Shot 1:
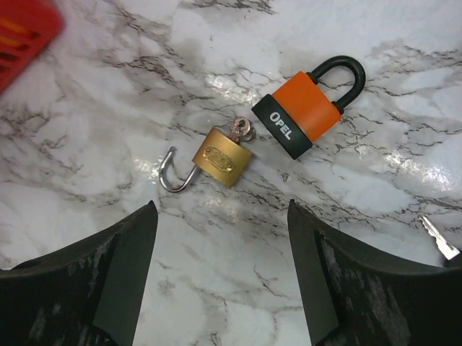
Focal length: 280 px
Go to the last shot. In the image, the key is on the right.
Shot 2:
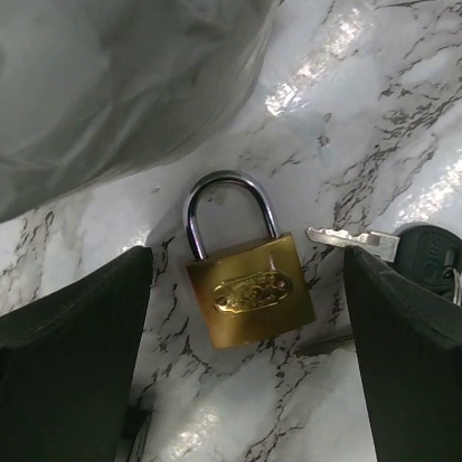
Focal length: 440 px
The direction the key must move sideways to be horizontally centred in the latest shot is left.
